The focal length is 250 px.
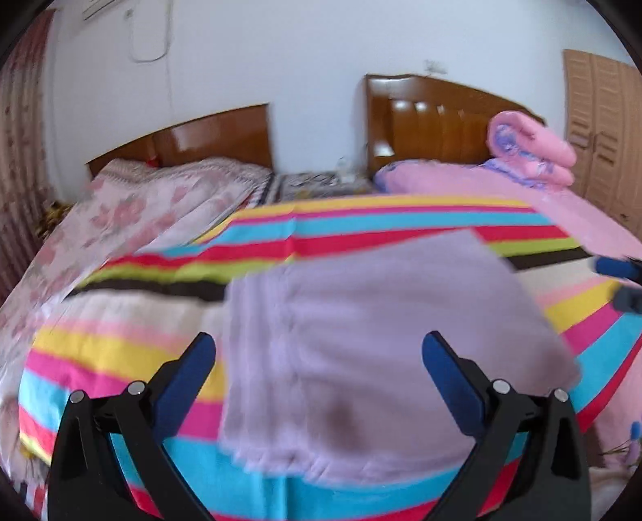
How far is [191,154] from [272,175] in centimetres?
56.6

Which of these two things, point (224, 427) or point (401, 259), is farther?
point (401, 259)

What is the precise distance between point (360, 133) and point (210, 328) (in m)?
1.580

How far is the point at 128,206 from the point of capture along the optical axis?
1070mm

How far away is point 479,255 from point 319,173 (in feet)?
4.421

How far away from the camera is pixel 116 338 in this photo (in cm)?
21.7

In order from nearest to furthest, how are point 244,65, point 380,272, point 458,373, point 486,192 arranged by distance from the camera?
point 458,373 < point 380,272 < point 486,192 < point 244,65

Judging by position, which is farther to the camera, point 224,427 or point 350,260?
point 350,260

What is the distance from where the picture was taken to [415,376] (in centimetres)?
16.5

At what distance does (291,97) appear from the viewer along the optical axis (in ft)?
4.317

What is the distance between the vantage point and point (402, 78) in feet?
4.016

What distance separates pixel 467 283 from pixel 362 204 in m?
0.344

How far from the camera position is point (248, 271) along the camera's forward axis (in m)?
0.354

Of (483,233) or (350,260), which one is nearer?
(350,260)

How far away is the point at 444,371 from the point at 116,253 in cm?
95.4

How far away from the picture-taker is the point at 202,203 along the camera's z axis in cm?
101.8

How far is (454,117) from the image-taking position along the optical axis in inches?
51.50

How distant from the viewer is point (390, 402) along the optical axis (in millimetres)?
149

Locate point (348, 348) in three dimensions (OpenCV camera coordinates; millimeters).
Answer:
(21, 67, 183)

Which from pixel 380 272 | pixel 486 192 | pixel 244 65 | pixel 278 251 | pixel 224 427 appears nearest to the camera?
pixel 224 427

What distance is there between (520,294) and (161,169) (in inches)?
68.96

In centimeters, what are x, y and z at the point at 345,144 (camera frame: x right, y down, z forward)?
(16.0, -76.4, 152.7)

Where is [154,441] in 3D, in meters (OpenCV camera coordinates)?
(-0.042, 0.045, 0.040)
